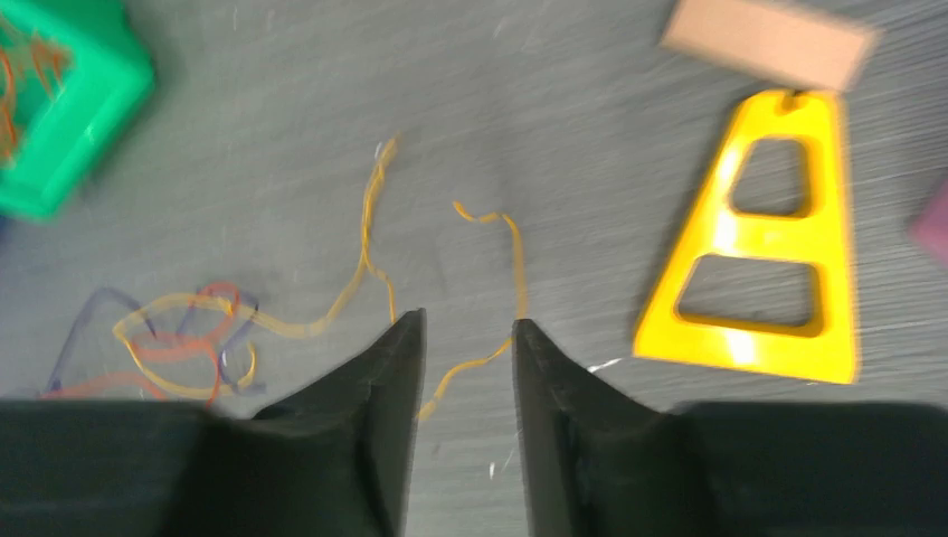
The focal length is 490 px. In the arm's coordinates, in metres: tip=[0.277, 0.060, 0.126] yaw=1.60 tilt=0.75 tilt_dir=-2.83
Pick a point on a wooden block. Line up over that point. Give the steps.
Wooden block: pixel (800, 47)
Where the gripper would land: (526, 268)
Error right in the image ≈ 0.115 m
Error up in the image ≈ 0.100 m
Image right, in the arm's axes = (cos(yaw), sin(yaw)) = (cos(1.60), sin(1.60)) = (-0.029, 1.000)
Image up, in the arm's axes = (-sin(yaw), cos(yaw)) = (-1.000, -0.029)
Move = error right · image right + error up · image up = 0.115 · (-0.029, 1.000) + 0.100 · (-1.000, -0.029) = (-0.103, 0.112) m
Target = tip + move = (0.277, 0.060) + (-0.103, 0.112) = (0.174, 0.172) m
Length of the move = √((-0.103)² + 0.112²) = 0.152 m
Already lined up (within 0.02 m)? 0.152 ≥ 0.02, so no
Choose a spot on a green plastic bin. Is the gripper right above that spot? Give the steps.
Green plastic bin: pixel (74, 109)
Where the gripper would land: (526, 268)
Error right in the image ≈ -0.230 m
Error up in the image ≈ 0.082 m
Image right, in the arm's axes = (cos(yaw), sin(yaw)) = (cos(1.60), sin(1.60)) = (-0.029, 1.000)
Image up, in the arm's axes = (-sin(yaw), cos(yaw)) = (-1.000, -0.029)
Move = error right · image right + error up · image up = -0.230 · (-0.029, 1.000) + 0.082 · (-1.000, -0.029) = (-0.075, -0.232) m
Target = tip + move = (0.277, 0.060) + (-0.075, -0.232) = (0.202, -0.172) m
Length of the move = √((-0.075)² + (-0.232)²) = 0.244 m
Lined up (within 0.02 m)? 0.244 ≥ 0.02, so no
